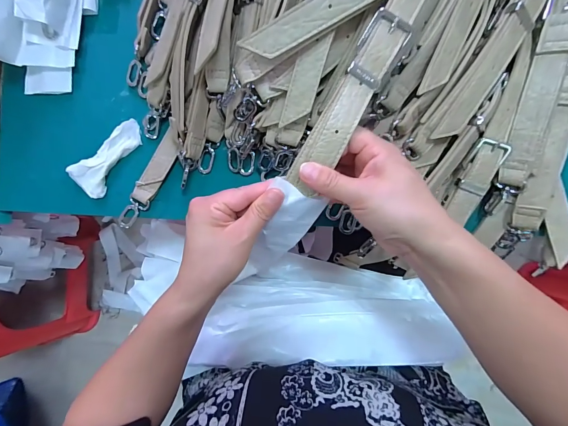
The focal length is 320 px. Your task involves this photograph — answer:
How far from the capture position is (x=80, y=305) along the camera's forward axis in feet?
3.233

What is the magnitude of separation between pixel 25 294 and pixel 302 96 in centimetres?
117.2

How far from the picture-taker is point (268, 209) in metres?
0.267

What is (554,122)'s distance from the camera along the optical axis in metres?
0.318

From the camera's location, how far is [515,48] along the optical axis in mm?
295

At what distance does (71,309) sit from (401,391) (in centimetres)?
104.4

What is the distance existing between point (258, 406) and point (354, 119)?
230mm

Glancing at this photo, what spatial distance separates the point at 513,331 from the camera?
250mm

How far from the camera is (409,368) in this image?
0.419 meters

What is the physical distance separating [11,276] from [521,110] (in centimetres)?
78.9

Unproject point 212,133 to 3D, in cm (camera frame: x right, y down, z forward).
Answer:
(-7.9, -8.7, 34.2)

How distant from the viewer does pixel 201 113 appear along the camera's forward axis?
0.326 metres

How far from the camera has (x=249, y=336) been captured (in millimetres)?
394

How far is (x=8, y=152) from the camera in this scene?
1.159 ft

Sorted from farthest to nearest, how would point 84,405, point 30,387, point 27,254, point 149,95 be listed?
point 30,387, point 27,254, point 149,95, point 84,405

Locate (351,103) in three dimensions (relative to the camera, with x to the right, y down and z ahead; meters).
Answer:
(0.050, -0.083, 0.250)

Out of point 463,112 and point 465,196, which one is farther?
point 465,196

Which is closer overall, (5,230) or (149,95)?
(149,95)

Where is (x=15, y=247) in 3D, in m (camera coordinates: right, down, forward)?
(-0.427, 0.055, 0.467)

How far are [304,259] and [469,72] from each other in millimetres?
285

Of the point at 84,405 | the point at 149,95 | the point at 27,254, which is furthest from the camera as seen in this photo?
the point at 27,254

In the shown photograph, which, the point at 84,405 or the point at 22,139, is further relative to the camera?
the point at 22,139

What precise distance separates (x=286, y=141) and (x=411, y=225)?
0.428 ft
